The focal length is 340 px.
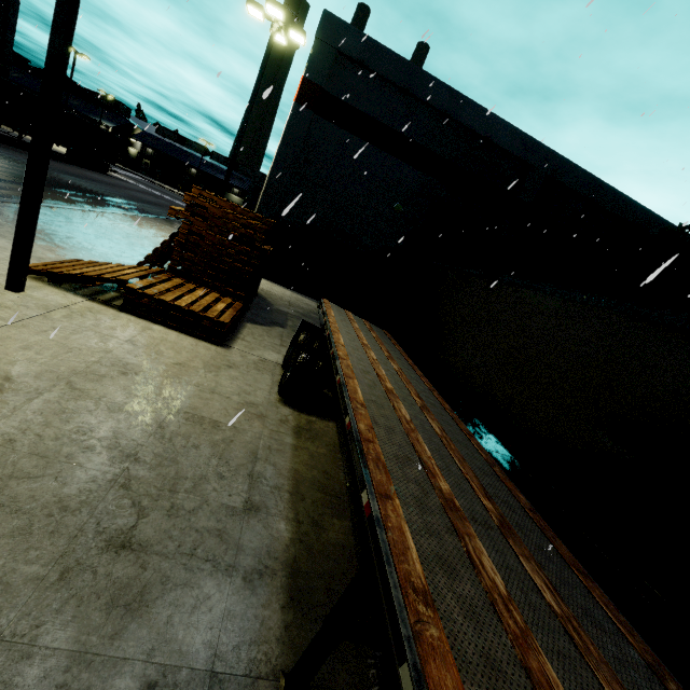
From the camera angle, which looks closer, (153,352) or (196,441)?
(196,441)

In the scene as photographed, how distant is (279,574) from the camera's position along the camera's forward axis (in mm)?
3096

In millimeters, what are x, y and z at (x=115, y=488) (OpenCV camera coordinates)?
(-2117, 1330, 3188)

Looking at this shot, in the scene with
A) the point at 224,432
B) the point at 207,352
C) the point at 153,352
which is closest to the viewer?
the point at 224,432

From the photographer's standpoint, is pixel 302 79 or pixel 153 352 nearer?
pixel 153 352

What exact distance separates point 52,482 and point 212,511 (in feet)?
4.52

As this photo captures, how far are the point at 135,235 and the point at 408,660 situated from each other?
1568 cm

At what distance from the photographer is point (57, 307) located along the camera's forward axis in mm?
5762

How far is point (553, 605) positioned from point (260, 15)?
19385 millimetres

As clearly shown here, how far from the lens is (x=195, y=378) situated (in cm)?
556

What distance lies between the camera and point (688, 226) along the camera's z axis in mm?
18156

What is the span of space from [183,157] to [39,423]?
8338cm

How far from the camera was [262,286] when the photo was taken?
581 inches

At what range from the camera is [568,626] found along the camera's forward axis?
2070 mm

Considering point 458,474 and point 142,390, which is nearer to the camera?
point 458,474

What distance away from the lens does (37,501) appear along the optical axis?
2791 mm

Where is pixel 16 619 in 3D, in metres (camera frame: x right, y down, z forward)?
(-2.01, 1.68, 2.11)

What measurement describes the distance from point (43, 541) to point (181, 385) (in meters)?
2.81

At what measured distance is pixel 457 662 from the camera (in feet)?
4.89

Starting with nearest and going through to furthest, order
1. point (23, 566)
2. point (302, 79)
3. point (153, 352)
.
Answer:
point (23, 566)
point (153, 352)
point (302, 79)

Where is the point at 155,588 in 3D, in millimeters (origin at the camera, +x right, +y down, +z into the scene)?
(-1415, 1818, 2580)

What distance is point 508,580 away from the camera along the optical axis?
2203 mm

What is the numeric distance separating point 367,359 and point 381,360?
1.74 feet
